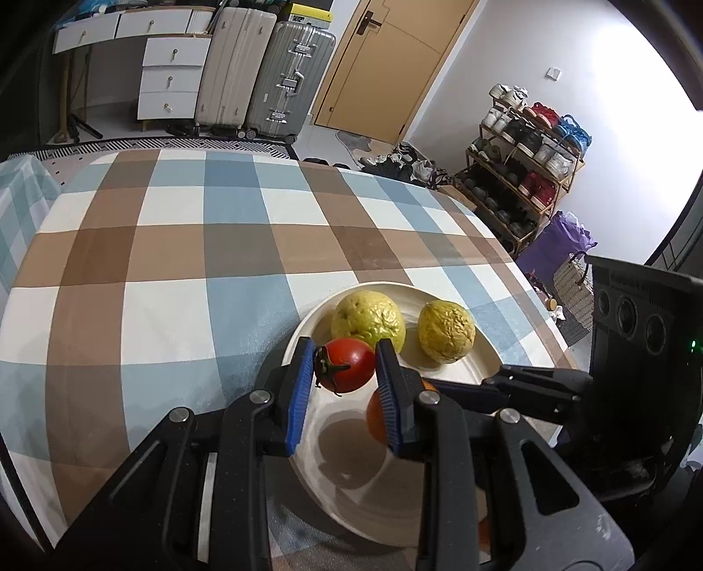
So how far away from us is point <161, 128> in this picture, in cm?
109.8 centimeters.

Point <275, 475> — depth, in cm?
11.4 centimeters.

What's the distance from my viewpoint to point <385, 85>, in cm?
180.7 centimeters.

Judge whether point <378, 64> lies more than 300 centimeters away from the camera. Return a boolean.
False

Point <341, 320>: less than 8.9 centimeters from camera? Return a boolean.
False

